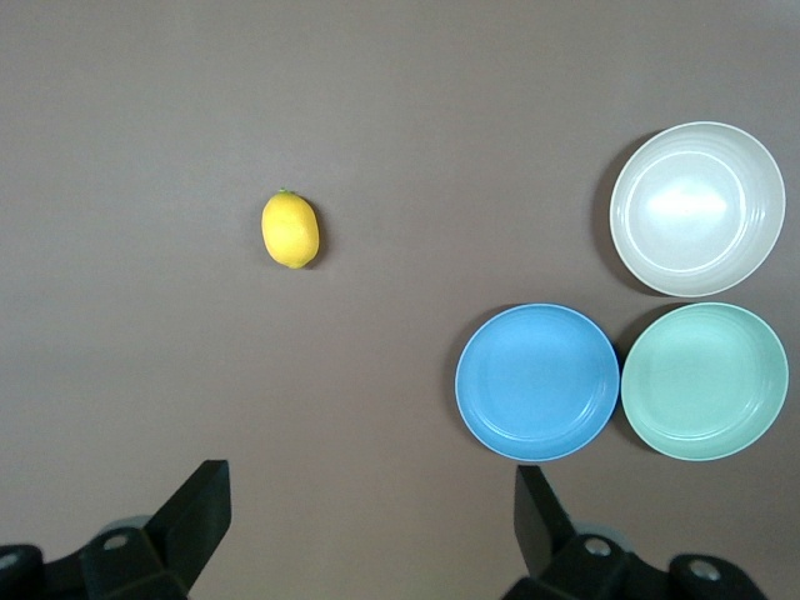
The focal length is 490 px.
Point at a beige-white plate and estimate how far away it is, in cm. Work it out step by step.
Location: (696, 208)
Endpoints: (697, 123), (697, 296)
Size in pixels = 296 − 123 = 173 px
Actual size ≈ 20.0 cm
Distance from the camera = focal length × actual size / size in pixels = 490 × 20.0 / 173 = 56.6 cm
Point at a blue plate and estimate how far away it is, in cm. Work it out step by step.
Location: (539, 381)
Endpoints: (455, 383), (619, 383)
Size in pixels = 619 − 455 = 164 px
Actual size ≈ 20.0 cm
Distance from the camera = focal length × actual size / size in pixels = 490 × 20.0 / 164 = 59.8 cm
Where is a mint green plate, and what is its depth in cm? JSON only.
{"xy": [705, 381], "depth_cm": 60.0}
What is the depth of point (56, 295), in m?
0.61
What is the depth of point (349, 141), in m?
0.57
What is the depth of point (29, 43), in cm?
56.9
